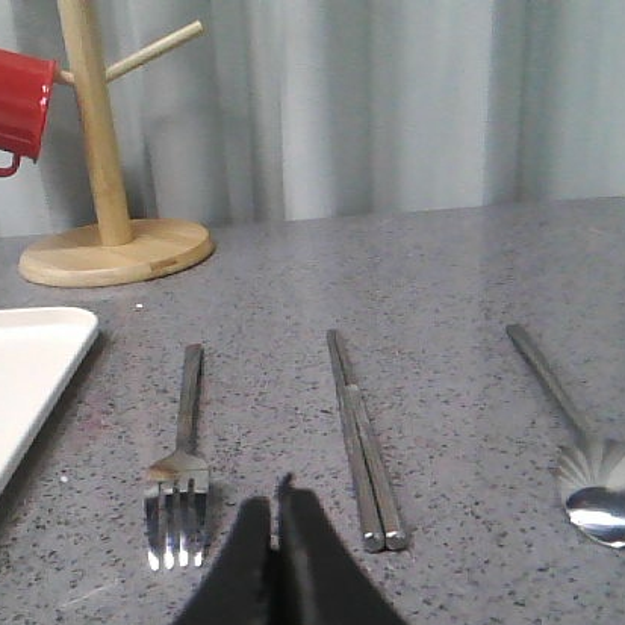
Prompt: Quick check: fingertips to the spoon at pixel [615, 495], along the approach axis, how far? (Unit: mm)
Response: Approximately 128 millimeters.

Prompt: How far in front of the tool tip does the fork at pixel [174, 500] sit along the gripper's axis, ignoring sideways offset? (Unit: mm)
Response: Approximately 130 millimeters.

Prompt: Is the tool tip left of the spoon at pixel [615, 495]? (yes/no)
Response: Yes.

Prompt: Tell me if the tool tip is pointed at the fork at pixel [174, 500] with no more than 42 millimeters of miss. (yes/no)
Response: No.

